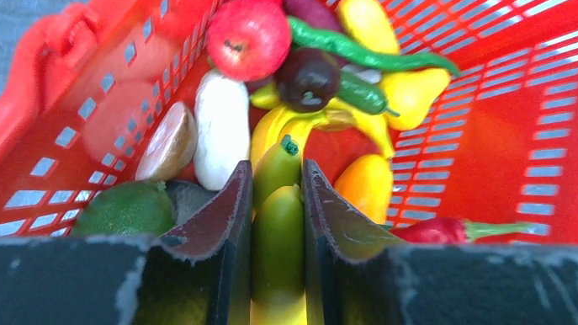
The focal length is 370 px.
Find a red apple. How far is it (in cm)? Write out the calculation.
Pixel: (250, 29)
Endpoints: (207, 39), (290, 39)
Apparent size = 290 - 207 = 83 px
Real size ~ 7.3 cm
Distance = focal length * real size / apparent size = 370 * 7.3 / 83 = 32.5 cm
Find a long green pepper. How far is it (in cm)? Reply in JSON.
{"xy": [321, 39], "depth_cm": 38.6}
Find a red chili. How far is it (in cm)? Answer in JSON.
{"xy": [437, 230], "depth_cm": 27.7}
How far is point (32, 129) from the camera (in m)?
0.13
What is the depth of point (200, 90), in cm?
35.0
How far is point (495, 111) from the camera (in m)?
0.35
